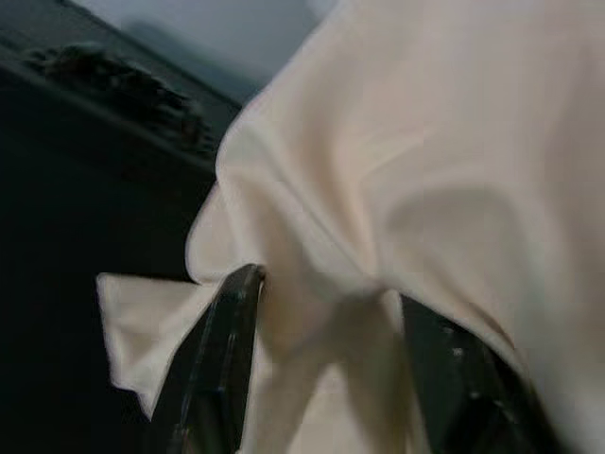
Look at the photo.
how far away is pixel [350, 360] from pixel [458, 196]
[centimeters] Number only.
5.7
what is distance of pixel [558, 422] to the camera
[centimeters] Number only.
6.5
I want to know how far pixel [350, 360] is from the camera. [centimeters] Number only.
10.7
Along the viewing direction, how far away is pixel [237, 355] (centimeters)? Number only.
7.9
At what distance from the camera does pixel [458, 196] appear (centimeters)? Number only.
7.4
Could you estimate how far pixel [509, 435] is from the camera (centimeters)? Number only.
6.2
How far away from the viewer does pixel [314, 171] sit (centimeters)? Number only.
10.7
